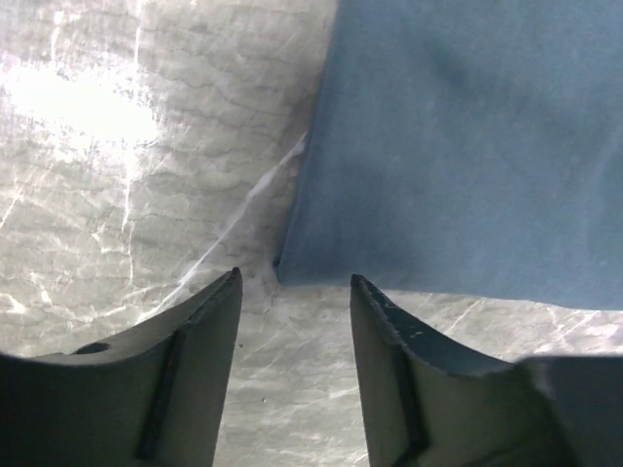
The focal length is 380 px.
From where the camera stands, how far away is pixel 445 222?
0.567ft

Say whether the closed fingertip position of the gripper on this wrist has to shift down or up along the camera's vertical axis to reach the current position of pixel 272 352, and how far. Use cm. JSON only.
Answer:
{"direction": "down", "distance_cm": 4.1}

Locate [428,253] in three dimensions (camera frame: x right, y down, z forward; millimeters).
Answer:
(56, 8, 180)

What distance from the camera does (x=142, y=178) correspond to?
0.448ft

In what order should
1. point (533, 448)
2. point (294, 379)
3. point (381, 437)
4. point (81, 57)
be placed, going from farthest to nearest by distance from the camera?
point (294, 379) > point (81, 57) > point (381, 437) > point (533, 448)

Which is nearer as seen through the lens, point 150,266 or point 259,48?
point 259,48

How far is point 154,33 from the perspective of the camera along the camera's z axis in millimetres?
116

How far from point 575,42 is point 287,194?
0.406 ft

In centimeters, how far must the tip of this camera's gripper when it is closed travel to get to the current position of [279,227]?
2.4

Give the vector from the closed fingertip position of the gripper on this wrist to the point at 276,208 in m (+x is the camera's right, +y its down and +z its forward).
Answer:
(-0.007, -0.029, 0.004)

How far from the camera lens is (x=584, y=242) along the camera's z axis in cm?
19.7

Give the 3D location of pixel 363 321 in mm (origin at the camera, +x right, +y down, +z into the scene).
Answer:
(15, 25, 110)

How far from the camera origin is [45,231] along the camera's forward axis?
5.47 inches

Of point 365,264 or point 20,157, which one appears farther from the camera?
point 365,264

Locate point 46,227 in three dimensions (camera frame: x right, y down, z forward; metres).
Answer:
(-0.097, -0.003, 0.139)

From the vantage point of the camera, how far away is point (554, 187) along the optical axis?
0.17 m

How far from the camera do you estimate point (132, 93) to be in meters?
0.12

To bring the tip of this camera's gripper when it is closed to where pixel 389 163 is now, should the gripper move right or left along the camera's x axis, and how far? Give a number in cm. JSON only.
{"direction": "right", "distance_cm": 3.8}

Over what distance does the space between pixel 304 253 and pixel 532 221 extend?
4.43 inches

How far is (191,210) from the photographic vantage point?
14.6cm

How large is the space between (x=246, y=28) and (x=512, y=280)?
175mm

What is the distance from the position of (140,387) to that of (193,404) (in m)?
0.03

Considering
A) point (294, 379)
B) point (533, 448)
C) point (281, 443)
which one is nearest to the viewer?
point (533, 448)

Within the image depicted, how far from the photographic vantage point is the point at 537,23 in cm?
13.7

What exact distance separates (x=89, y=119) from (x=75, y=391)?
0.10 m

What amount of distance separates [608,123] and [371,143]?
108mm

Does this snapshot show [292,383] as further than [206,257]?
Yes
